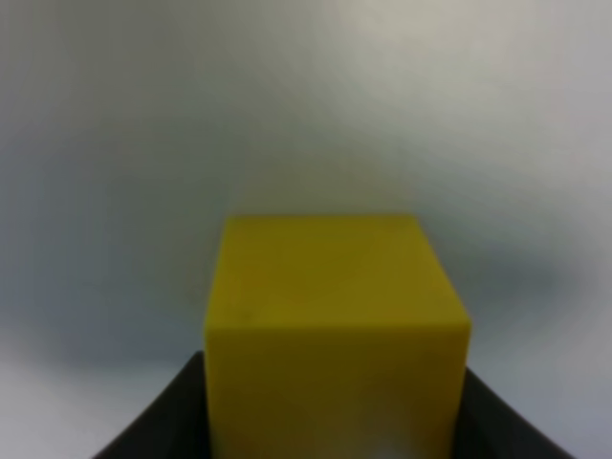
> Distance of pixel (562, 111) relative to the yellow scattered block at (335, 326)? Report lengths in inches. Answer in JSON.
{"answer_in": 2.5}
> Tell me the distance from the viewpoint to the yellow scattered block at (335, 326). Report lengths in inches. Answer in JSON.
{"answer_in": 3.5}
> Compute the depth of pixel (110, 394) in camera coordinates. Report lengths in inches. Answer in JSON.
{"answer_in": 5.3}
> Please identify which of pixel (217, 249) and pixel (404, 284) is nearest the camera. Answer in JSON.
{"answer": "pixel (404, 284)"}
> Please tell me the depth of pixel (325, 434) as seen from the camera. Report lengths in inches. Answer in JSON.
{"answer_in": 3.9}
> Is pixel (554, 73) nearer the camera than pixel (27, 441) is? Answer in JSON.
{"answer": true}
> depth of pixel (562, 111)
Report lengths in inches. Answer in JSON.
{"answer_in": 4.5}
